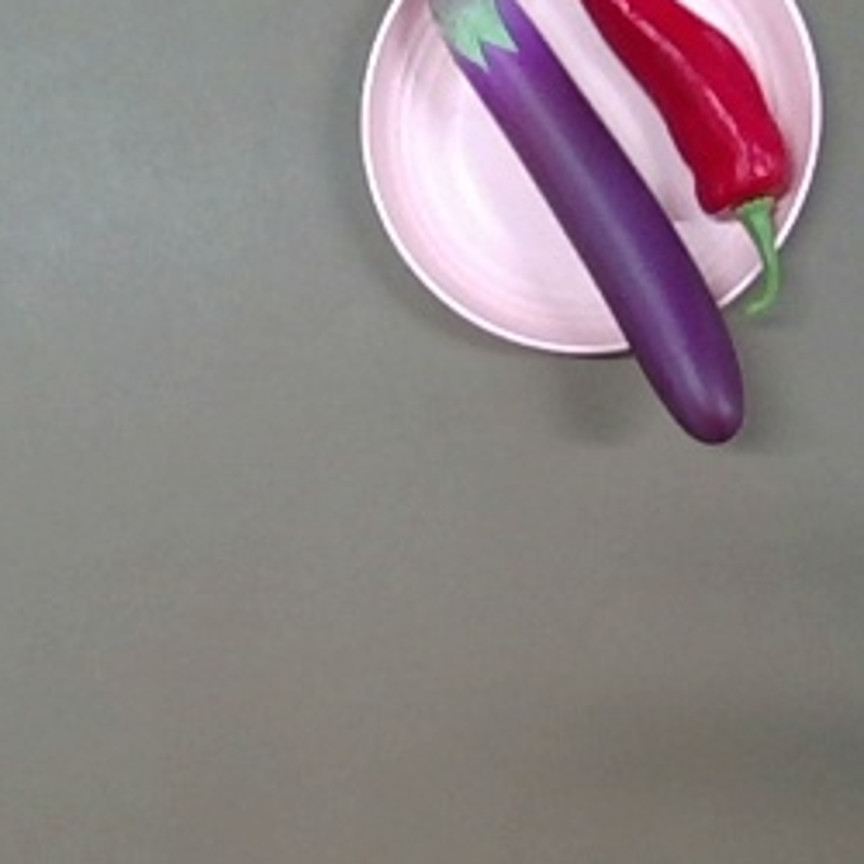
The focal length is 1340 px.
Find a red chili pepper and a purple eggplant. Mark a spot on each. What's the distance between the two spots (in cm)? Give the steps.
Red chili pepper: at (692, 70), depth ≈ 56.0 cm
Purple eggplant: at (630, 247), depth ≈ 54.9 cm
Gap in the image plane ≈ 8.2 cm
Depth gap = 56.0 − 54.9 = 1.1 cm
Straight-line distance = √(gap in the image plane² + depth gap²) = √(8.2² + 1.1²) = 8.3 cm
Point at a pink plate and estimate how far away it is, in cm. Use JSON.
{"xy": [461, 209], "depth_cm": 60.8}
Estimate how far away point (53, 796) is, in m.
0.662
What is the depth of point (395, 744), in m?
0.650
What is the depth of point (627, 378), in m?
0.620
